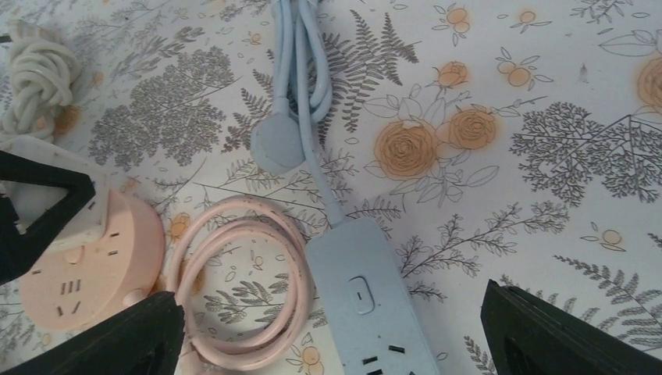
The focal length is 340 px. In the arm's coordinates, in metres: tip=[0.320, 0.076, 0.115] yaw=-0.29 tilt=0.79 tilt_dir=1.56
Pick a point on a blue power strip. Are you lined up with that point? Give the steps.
Blue power strip: at (382, 347)
Going straight down, the gripper lands at: (383, 305)
Offset right in the picture ~ -0.001 m
Offset up in the picture ~ -0.019 m
Picture right, in the arm's axes = (cos(yaw), sin(yaw)) = (cos(-0.29), sin(-0.29)) = (0.958, -0.286)
Picture up, in the arm's axes = (-sin(yaw), cos(yaw)) = (0.286, 0.958)
Move = offset right * picture right + offset up * picture up = -0.001 * (0.958, -0.286) + (-0.019) * (0.286, 0.958) = (-0.006, -0.018) m
New position = tip + move = (0.320, 0.076) + (-0.006, -0.018) = (0.314, 0.058) m
Distance to move = sqrt((-0.006)**2 + (-0.018)**2) = 0.019 m
Lined up (within 0.02 m)? 0.019 < 0.02, so yes
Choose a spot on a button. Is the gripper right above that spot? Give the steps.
Button: at (359, 291)
Going straight down, the gripper lands at: (383, 305)
Offset right in the picture ~ -0.011 m
Offset up in the picture ~ 0.007 m
Picture right, in the arm's axes = (cos(yaw), sin(yaw)) = (cos(-0.29), sin(-0.29)) = (0.958, -0.286)
Picture up, in the arm's axes = (-sin(yaw), cos(yaw)) = (0.286, 0.958)
Move = offset right * picture right + offset up * picture up = -0.011 * (0.958, -0.286) + 0.007 * (0.286, 0.958) = (-0.009, 0.010) m
New position = tip + move = (0.320, 0.076) + (-0.009, 0.010) = (0.311, 0.086) m
Distance to move = sqrt((-0.009)**2 + 0.010**2) = 0.013 m
Lined up (within 0.02 m)? 0.013 < 0.02, so yes
